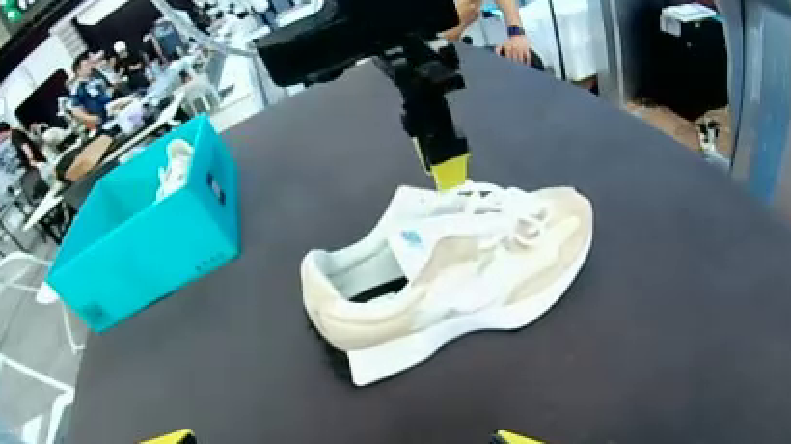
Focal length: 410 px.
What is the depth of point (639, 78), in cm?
148.1
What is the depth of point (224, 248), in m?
0.573
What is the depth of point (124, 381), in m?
0.498
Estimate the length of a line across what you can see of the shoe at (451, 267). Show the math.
Real size ≈ 12.8 cm
Edge pixels: (423, 191), (475, 330)
Size in pixels = √((475 − 423)² + (330 − 191)²) = 148 px
